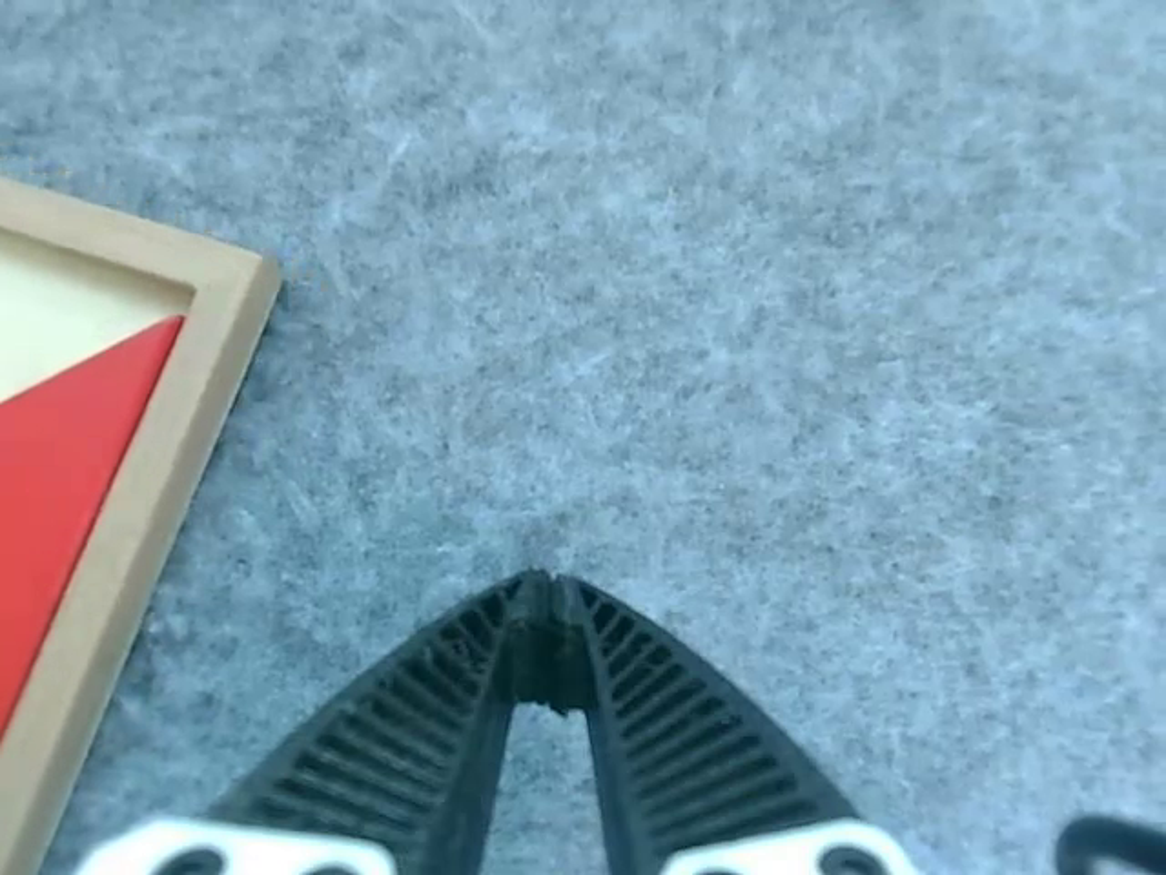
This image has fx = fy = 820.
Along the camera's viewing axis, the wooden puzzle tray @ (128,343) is 14.7 cm out.
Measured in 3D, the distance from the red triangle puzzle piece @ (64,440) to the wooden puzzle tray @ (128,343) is 2.0 cm.
